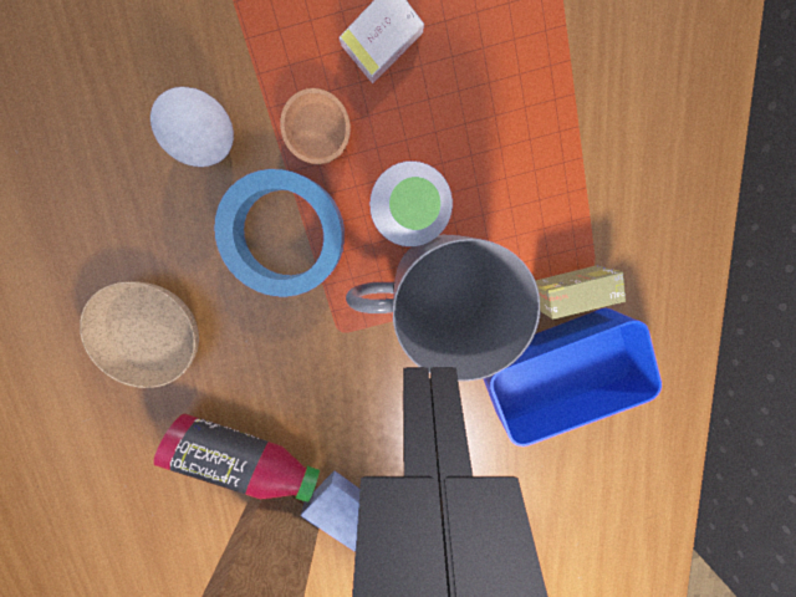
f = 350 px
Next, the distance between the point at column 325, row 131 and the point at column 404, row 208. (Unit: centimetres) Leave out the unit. 14.3
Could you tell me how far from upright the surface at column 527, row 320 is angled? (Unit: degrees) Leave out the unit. 1
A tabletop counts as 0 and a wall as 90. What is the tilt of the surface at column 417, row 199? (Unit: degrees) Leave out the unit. 0
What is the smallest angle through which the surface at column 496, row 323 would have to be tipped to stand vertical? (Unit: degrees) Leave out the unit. 2
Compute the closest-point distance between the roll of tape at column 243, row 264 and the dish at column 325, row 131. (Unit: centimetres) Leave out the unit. 1.2
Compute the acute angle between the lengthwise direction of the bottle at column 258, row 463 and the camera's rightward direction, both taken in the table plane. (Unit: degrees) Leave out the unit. 23
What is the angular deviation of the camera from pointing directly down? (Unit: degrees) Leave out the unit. 14
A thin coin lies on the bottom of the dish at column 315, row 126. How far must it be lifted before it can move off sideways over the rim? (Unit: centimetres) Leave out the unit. 1.3
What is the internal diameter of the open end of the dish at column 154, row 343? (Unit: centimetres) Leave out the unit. 9.7
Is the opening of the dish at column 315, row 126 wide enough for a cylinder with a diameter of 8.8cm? No
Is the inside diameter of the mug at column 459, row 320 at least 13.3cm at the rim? No
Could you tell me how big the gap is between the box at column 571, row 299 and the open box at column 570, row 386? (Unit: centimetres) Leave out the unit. 1.8
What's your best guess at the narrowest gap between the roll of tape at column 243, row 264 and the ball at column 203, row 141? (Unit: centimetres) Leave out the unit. 2.0
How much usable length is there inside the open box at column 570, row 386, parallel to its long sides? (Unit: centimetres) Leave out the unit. 14.1
